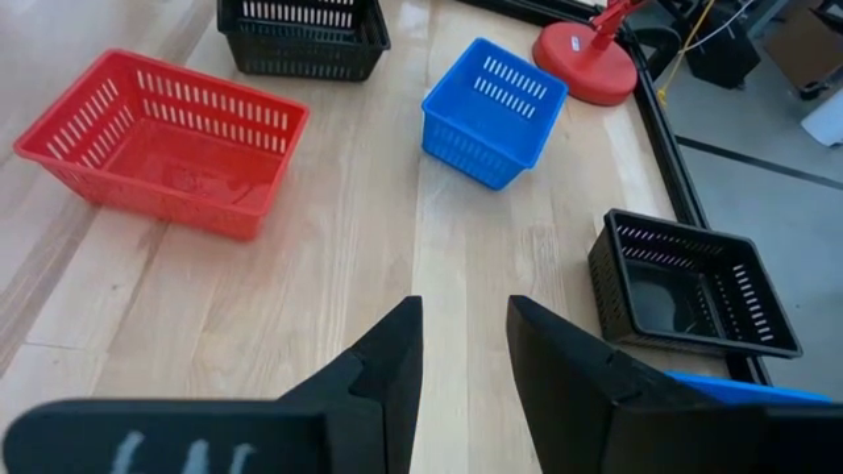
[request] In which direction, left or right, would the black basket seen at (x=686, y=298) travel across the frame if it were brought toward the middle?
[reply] left
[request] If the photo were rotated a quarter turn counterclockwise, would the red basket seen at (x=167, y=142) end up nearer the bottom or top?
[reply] bottom
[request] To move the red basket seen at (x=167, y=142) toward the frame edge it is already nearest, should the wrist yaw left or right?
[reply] right
